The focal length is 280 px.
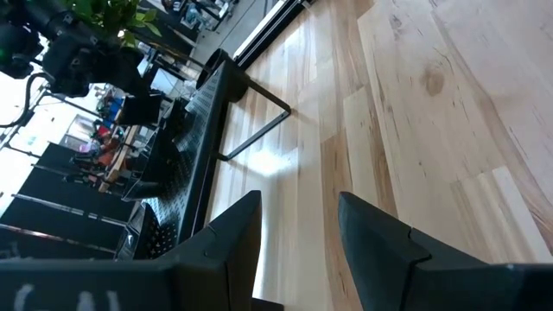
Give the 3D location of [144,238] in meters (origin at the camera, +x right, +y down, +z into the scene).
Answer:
(-0.137, 0.082, 0.285)

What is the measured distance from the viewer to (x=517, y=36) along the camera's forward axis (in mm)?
231

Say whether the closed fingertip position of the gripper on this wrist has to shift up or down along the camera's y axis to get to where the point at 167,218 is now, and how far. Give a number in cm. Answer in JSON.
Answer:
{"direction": "down", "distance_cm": 5.0}

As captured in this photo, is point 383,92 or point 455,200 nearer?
point 455,200

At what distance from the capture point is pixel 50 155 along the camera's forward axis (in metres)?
3.36

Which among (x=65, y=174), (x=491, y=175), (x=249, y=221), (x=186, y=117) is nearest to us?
(x=249, y=221)

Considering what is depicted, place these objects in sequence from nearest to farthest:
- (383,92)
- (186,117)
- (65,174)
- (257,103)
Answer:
(383,92), (186,117), (257,103), (65,174)

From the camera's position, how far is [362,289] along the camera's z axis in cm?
8.3

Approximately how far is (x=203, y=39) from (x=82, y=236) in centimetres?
358.2

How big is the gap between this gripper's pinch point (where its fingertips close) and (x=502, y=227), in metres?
0.16

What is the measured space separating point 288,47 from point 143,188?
0.42 meters

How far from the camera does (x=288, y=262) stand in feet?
1.10

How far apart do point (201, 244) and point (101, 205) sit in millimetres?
4638

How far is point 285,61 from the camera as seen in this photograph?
0.58m

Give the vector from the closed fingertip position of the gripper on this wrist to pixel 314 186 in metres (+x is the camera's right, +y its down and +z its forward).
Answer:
(0.035, 0.017, 0.245)

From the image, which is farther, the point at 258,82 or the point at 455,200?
the point at 258,82

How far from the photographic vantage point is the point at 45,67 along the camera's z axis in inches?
13.71

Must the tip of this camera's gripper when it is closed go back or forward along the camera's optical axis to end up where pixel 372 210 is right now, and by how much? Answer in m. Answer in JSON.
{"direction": "back", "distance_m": 0.022}

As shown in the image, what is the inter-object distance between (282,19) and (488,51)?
0.51 metres

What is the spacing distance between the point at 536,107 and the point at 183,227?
1.006 ft

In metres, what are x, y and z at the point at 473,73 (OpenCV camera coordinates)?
(0.175, -0.075, 0.248)

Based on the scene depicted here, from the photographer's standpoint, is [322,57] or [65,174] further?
[65,174]

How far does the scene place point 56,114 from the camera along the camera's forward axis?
11.067 feet

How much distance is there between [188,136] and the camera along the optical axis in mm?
395

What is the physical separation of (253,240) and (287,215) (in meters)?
0.29

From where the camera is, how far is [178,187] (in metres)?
0.33

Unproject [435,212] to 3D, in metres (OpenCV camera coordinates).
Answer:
(0.127, 0.044, 0.225)
